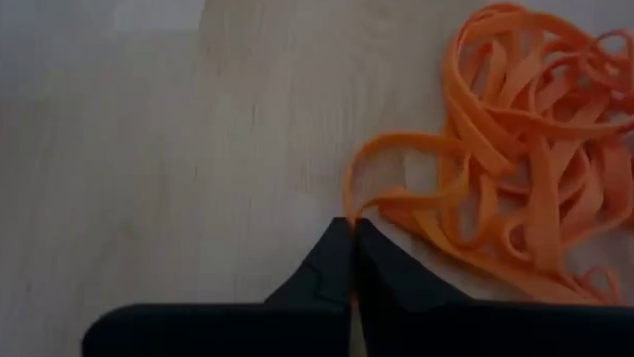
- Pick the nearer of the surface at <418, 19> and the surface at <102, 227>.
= surface at <102, 227>
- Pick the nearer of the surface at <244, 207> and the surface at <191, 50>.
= surface at <244, 207>
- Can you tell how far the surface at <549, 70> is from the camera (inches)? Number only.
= 4.7
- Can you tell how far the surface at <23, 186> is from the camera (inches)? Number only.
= 4.4
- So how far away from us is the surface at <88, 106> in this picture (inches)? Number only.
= 4.8
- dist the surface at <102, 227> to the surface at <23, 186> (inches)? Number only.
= 1.3
